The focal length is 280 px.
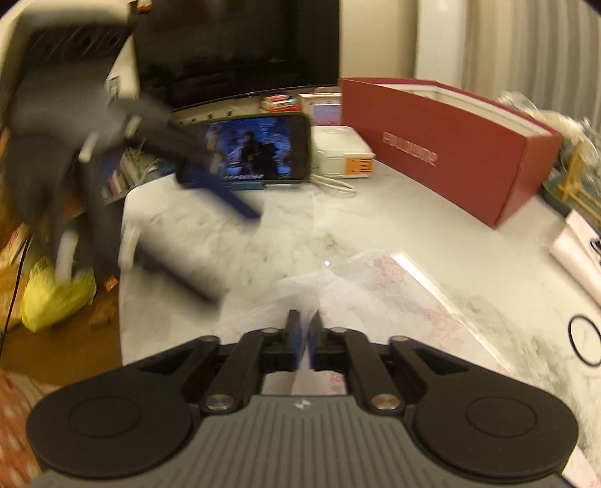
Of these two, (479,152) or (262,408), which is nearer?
(262,408)

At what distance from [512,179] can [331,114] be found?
1.447 meters

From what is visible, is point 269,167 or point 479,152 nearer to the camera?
point 479,152

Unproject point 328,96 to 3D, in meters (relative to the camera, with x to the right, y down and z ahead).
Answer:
(0.149, -0.935, 1.439)

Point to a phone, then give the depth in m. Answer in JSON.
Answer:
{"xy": [258, 150], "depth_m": 0.284}

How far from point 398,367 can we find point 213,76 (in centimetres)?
161.3

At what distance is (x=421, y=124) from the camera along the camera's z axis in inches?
10.61

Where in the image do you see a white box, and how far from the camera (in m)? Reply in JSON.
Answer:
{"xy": [342, 150], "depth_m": 0.293}

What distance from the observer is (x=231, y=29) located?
3.561ft

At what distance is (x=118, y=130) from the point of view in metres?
0.118

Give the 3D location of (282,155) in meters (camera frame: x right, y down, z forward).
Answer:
(-0.022, -0.107, 0.283)

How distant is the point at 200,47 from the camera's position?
1082 mm

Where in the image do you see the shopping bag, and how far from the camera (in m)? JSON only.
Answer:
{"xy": [379, 285], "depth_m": 0.178}

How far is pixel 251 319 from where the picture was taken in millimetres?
172

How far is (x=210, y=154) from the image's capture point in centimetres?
17.5

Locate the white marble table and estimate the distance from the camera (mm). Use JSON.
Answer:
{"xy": [263, 240], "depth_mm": 236}

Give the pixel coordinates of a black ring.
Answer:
(586, 339)

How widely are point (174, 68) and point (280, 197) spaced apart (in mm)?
1377

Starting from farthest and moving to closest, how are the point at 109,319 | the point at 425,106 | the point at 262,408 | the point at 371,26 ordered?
the point at 371,26
the point at 109,319
the point at 425,106
the point at 262,408

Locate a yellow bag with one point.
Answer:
[56,297]

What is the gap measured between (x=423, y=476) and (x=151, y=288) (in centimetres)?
21.5

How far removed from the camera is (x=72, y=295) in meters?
0.993

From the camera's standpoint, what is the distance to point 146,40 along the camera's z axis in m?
0.914
